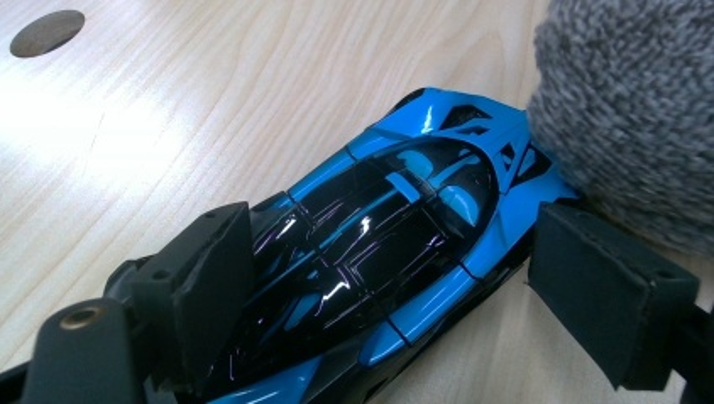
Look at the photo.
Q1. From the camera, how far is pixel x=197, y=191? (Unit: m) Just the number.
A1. 0.155

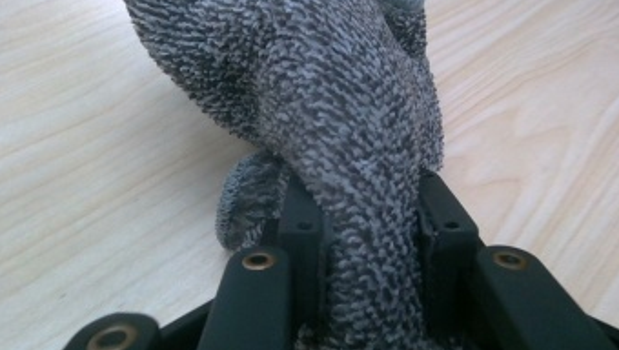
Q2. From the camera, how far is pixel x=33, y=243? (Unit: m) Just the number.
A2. 0.129

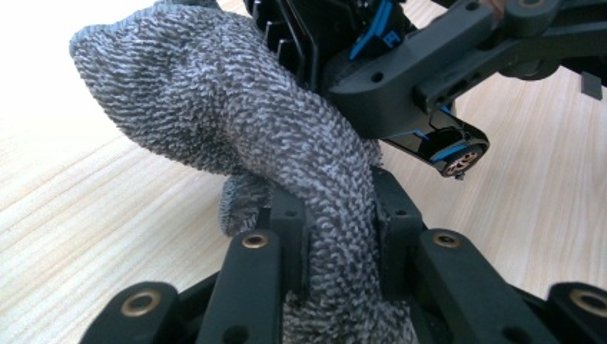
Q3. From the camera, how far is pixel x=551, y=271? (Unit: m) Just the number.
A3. 0.205

